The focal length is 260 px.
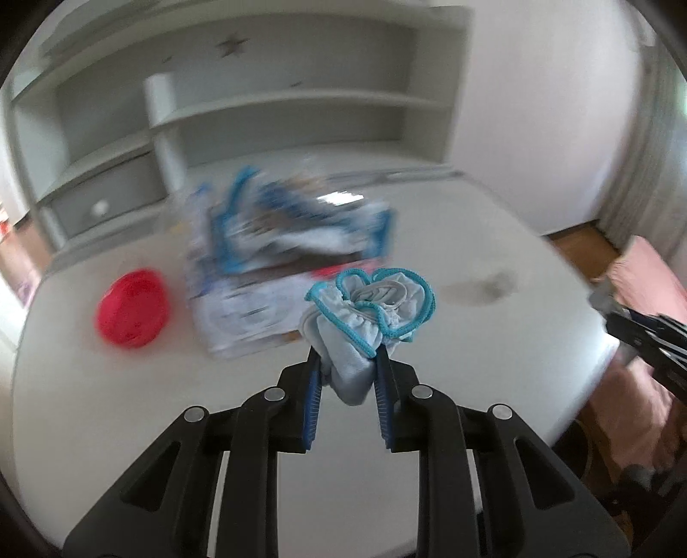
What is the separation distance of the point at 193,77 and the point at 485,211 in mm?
541

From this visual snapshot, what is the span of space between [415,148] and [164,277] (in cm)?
53.8

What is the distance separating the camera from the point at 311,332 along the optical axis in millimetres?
117

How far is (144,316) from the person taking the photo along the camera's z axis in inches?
7.65

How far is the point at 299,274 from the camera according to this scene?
19.9 cm

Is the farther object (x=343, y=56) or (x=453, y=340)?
(x=343, y=56)

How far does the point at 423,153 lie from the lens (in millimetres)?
505

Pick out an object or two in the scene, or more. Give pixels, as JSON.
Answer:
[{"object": "soft pale-blue cloth cover", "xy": [369, 318]}]

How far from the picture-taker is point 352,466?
0.452 ft

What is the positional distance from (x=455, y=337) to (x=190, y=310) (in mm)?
234

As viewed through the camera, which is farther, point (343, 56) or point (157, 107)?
point (343, 56)

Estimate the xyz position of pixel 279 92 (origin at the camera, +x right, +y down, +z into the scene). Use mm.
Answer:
(-111, -315, 355)

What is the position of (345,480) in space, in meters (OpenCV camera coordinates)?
(0.000, 0.126, 0.131)

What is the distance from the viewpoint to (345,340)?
0.361 ft

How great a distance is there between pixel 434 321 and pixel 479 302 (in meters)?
0.059

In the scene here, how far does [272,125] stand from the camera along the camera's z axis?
0.432 m

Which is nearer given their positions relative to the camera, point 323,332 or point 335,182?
point 323,332

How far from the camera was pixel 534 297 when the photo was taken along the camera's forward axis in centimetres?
24.5
